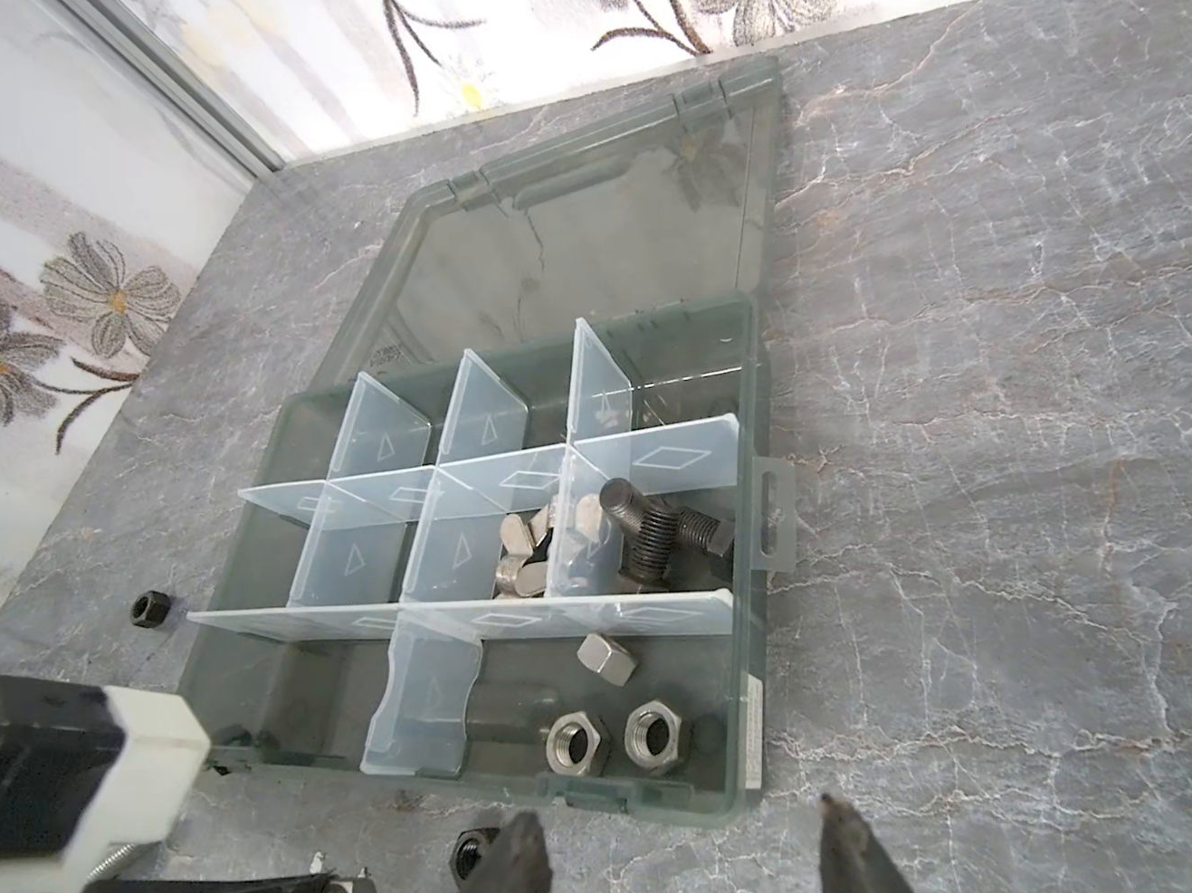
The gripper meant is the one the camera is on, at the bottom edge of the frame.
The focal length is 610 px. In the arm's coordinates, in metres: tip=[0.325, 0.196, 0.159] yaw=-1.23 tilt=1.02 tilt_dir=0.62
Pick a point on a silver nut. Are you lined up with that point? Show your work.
Silver nut: pixel (653, 742)
Where the gripper would land if lowered vertically: (847, 846)
Gap right in the image ≈ -0.071 m
Gap up in the image ≈ 0.036 m
Image right, in the arm's axes = (cos(yaw), sin(yaw)) = (cos(-1.23), sin(-1.23)) = (0.334, -0.942)
Image up, in the arm's axes = (-sin(yaw), cos(yaw)) = (0.942, 0.334)
Move = gap right × image right + gap up × image up = -0.071 × (0.334, -0.942) + 0.036 × (0.942, 0.334) = (0.010, 0.079) m
New position = tip + move = (0.325, 0.196) + (0.010, 0.079) = (0.335, 0.275) m
Distance to move = √(0.010² + 0.079²) = 0.080 m
Lined up (within 0.02 m)? 0.080 ≥ 0.02, so no
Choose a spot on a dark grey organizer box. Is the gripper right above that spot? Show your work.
Dark grey organizer box: pixel (576, 267)
Where the gripper would land if lowered vertically: (847, 846)
Gap right in the image ≈ -0.125 m
Gap up in the image ≈ 0.305 m
Image right, in the arm's axes = (cos(yaw), sin(yaw)) = (cos(-1.23), sin(-1.23)) = (0.334, -0.942)
Image up, in the arm's axes = (-sin(yaw), cos(yaw)) = (0.942, 0.334)
Move = gap right × image right + gap up × image up = -0.125 × (0.334, -0.942) + 0.305 × (0.942, 0.334) = (0.246, 0.220) m
New position = tip + move = (0.325, 0.196) + (0.246, 0.220) = (0.571, 0.416) m
Distance to move = √(0.246² + 0.220²) = 0.330 m
Lined up (within 0.02 m)? 0.330 ≥ 0.02, so no
